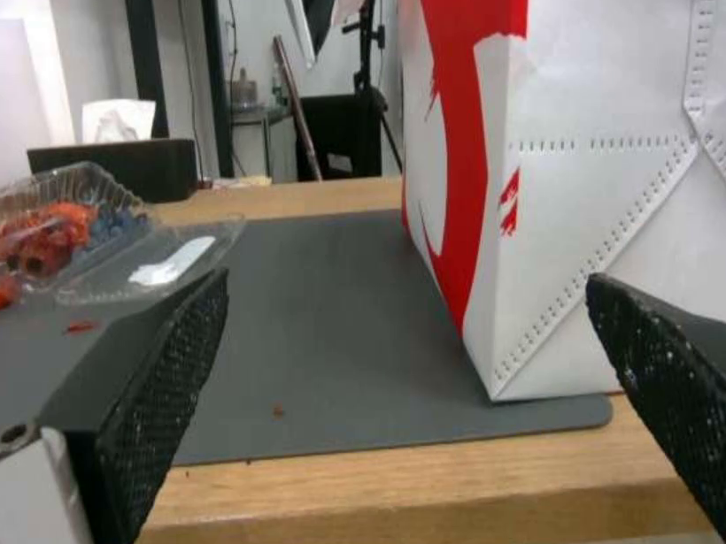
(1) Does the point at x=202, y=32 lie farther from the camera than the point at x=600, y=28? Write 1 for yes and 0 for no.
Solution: 1
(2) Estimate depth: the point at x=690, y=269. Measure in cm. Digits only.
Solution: 21
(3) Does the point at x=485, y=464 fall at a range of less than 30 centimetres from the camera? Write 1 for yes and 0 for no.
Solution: 1
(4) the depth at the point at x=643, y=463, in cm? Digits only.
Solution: 19
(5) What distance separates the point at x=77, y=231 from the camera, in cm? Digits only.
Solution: 46
